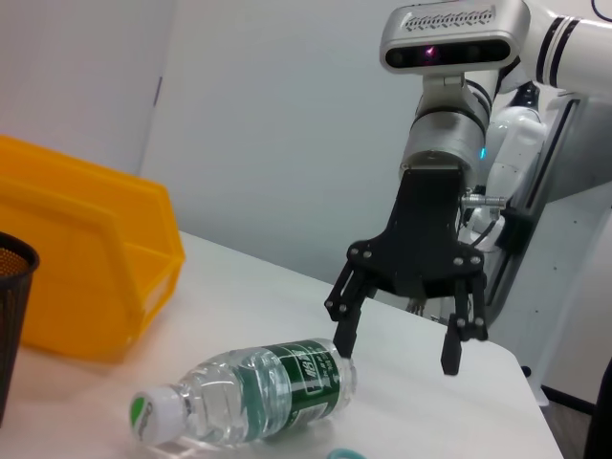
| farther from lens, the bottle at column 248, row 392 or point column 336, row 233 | Point column 336, row 233 |
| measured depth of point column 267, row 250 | 0.914 metres |
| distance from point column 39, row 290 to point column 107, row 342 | 0.060 metres |
